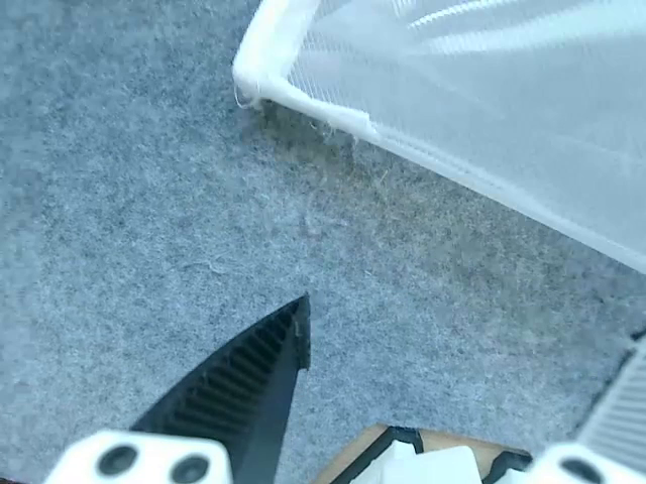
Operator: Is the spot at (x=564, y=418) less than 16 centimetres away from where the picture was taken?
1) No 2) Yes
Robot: 1
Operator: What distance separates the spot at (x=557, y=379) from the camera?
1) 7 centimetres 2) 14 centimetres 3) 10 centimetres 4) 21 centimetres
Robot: 4
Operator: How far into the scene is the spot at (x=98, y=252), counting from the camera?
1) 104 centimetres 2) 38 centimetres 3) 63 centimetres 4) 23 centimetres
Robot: 4
